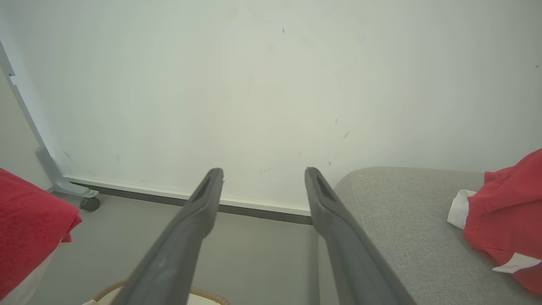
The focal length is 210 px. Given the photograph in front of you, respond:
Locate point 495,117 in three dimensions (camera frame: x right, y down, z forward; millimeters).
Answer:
(545, -125, 459)

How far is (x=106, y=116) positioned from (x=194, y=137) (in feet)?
1.09

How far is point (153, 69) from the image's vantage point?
573 mm

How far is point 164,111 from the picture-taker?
24.86 inches

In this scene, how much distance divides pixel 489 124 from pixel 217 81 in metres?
0.70

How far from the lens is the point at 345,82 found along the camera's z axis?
19.47 inches

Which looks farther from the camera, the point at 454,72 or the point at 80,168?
the point at 80,168

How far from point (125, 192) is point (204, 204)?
952mm

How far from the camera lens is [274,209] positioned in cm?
71.6

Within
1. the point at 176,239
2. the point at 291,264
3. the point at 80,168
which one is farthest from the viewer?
the point at 80,168

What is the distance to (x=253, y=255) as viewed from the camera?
633 mm

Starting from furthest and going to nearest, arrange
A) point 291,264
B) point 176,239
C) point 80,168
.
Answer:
point 80,168 → point 291,264 → point 176,239

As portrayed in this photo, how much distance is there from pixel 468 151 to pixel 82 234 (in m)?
1.23

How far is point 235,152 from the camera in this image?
2.131ft

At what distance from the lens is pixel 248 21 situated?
473mm

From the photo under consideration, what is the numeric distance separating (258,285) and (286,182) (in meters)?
0.31

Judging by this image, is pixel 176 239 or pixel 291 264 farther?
pixel 291 264

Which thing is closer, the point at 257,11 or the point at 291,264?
the point at 257,11

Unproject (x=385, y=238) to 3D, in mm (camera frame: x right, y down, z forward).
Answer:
(159, 97, 276)

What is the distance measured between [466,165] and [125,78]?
39.75 inches

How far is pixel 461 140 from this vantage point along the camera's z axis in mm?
500

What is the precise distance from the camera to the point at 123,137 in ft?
2.33

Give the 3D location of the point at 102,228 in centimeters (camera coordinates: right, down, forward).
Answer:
(-61.2, 21.7, 71.9)
